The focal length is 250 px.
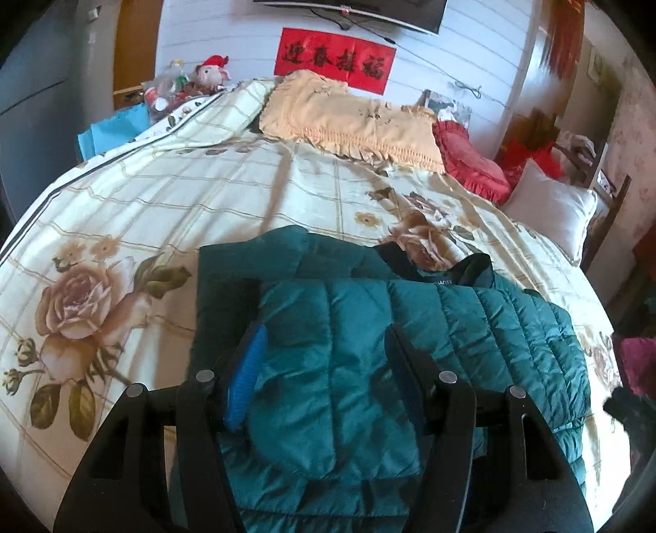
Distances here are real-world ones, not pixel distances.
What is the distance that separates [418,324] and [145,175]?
1.739 feet

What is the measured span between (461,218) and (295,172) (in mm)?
352

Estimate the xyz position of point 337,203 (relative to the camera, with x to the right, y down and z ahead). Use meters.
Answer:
(0.022, -0.106, 0.408)

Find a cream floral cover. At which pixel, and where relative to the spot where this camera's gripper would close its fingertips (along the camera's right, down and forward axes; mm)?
(185, 197), offset (-225, -149, 221)

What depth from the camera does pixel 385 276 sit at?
25.8cm

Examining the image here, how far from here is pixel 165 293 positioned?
22.4 centimetres

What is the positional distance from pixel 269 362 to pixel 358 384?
5.3 centimetres

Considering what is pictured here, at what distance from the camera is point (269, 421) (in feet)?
0.36

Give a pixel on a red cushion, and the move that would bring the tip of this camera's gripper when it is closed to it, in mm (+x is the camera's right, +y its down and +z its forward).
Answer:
(472, 160), offset (551, -437, 633)

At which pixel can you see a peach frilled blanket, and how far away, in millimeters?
[349, 119], 738 millimeters

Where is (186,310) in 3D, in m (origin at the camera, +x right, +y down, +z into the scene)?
(-0.134, 0.041, 0.218)

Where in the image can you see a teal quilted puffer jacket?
(410, 328)

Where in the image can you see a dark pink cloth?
[640,365]

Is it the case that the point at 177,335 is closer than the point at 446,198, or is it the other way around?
the point at 177,335

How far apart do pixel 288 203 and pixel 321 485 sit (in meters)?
0.34

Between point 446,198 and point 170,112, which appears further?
point 170,112

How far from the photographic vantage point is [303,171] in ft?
1.56

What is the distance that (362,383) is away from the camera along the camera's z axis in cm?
13.7

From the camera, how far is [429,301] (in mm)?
186

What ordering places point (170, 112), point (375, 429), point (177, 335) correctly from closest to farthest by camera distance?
point (375, 429) → point (177, 335) → point (170, 112)

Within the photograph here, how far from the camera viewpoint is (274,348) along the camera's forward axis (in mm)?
136

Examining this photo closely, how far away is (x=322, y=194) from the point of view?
421mm

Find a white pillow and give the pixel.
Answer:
(554, 209)
